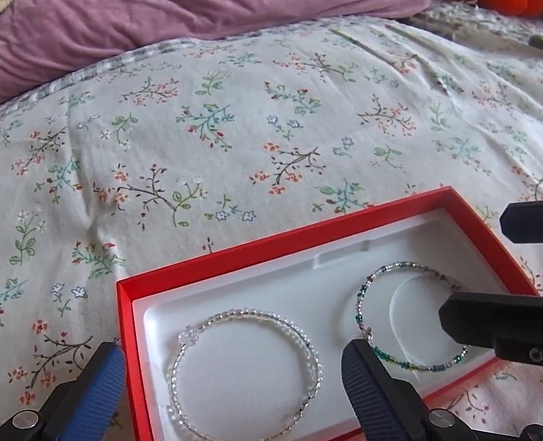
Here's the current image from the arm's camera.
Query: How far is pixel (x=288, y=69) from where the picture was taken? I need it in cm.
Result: 33.7
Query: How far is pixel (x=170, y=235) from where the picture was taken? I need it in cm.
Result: 23.6
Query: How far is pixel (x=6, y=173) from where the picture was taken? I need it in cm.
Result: 25.7
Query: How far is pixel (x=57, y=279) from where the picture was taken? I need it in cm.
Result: 21.0
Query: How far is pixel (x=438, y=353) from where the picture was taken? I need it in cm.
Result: 14.2
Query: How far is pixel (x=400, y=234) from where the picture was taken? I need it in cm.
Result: 18.1
